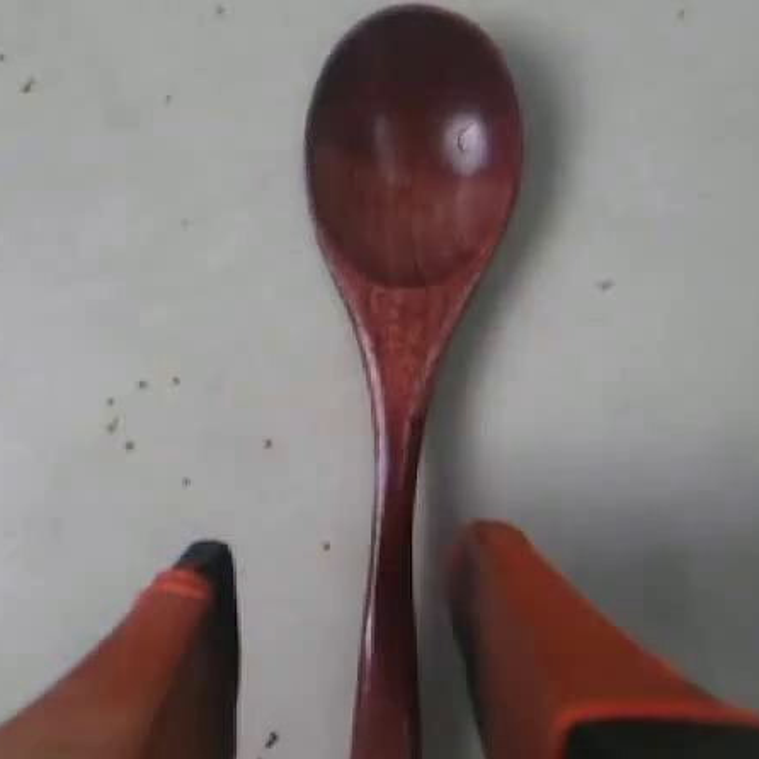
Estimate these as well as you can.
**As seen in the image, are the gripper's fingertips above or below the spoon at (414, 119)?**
below

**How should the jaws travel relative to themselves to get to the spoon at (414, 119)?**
1.2 cm to the right; 6.4 cm up; 5.7 cm forward

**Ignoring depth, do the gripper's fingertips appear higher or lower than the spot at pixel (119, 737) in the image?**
higher

